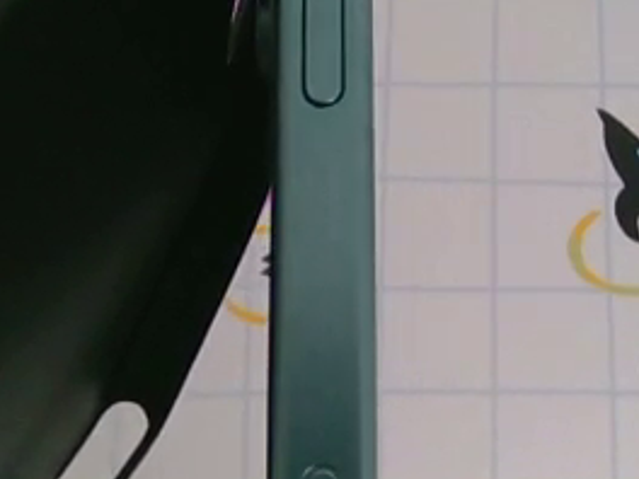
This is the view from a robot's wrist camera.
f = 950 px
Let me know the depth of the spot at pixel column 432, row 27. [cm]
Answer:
It's about 66.9 centimeters away.
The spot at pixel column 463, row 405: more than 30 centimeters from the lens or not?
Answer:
Yes.
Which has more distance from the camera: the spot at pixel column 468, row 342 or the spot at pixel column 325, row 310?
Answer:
The more distant is the spot at pixel column 468, row 342.
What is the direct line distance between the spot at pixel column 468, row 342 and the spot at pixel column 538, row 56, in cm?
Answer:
My estimate is 20.9 centimeters.
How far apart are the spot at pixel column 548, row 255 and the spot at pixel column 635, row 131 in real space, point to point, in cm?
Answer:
That's roughly 11.0 centimeters.
